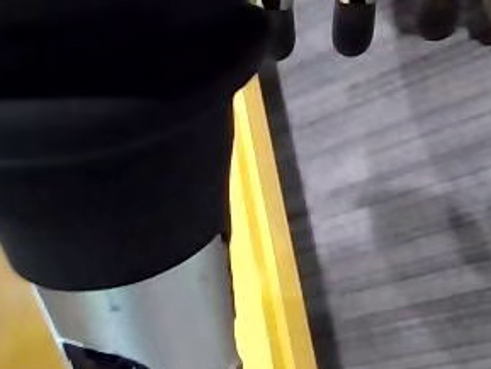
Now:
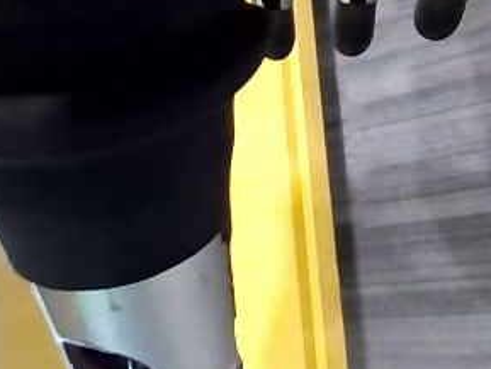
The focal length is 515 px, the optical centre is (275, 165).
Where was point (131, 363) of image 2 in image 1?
on the gripper
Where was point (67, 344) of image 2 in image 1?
on the gripper
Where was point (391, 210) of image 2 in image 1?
[367, 297]
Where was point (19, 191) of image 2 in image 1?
on the gripper
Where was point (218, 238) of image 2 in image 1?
on the gripper
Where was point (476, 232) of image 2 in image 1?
[454, 314]
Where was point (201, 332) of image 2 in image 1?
on the gripper
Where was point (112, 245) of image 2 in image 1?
on the gripper
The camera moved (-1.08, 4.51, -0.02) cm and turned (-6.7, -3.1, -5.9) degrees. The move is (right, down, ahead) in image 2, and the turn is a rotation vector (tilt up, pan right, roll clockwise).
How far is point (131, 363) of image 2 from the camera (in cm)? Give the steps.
Same point in image 1: it moves with the camera, so can't triangulate
Estimated depth ≈ 5.7 cm
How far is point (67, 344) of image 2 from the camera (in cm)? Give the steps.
Same point in image 1: it moves with the camera, so can't triangulate
Estimated depth ≈ 5.9 cm
